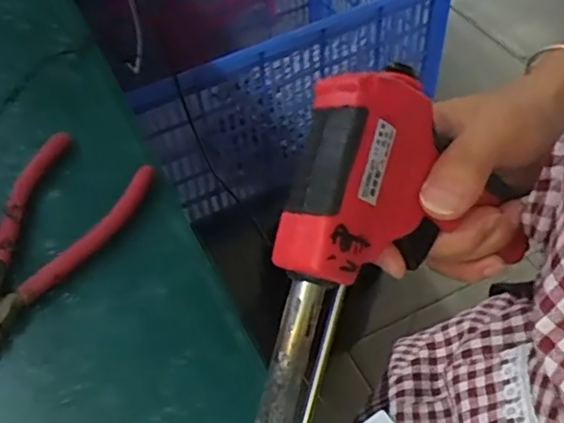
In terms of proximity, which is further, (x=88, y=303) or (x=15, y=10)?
(x=15, y=10)

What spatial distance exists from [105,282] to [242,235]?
0.87 m

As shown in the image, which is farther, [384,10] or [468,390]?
[384,10]

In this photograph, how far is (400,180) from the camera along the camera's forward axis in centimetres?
25.5

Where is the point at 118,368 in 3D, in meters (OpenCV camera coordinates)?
(-0.084, 0.081, 0.324)

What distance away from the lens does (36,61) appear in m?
0.48

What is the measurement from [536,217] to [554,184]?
18 millimetres

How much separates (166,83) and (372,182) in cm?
74.8

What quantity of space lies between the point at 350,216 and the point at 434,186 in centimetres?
4.7

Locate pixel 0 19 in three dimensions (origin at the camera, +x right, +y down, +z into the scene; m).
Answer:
(-0.237, -0.161, 0.531)

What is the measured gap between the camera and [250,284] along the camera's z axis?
4.064ft

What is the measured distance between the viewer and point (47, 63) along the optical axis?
1.590 feet

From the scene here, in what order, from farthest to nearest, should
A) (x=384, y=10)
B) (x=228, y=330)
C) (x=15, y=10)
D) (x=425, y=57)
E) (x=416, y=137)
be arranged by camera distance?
1. (x=425, y=57)
2. (x=384, y=10)
3. (x=15, y=10)
4. (x=228, y=330)
5. (x=416, y=137)

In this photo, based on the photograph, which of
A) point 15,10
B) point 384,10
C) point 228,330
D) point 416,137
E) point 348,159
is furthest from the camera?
point 384,10

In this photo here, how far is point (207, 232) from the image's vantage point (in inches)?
47.00

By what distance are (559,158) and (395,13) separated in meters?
0.86

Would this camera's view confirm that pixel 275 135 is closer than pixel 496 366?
No

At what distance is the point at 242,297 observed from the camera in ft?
4.02

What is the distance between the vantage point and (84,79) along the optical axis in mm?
473

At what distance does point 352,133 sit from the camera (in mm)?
235

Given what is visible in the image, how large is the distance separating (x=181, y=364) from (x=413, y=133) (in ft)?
0.54

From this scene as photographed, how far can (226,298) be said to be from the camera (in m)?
0.34

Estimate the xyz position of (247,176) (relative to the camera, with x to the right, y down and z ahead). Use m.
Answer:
(-0.065, -0.068, 1.199)
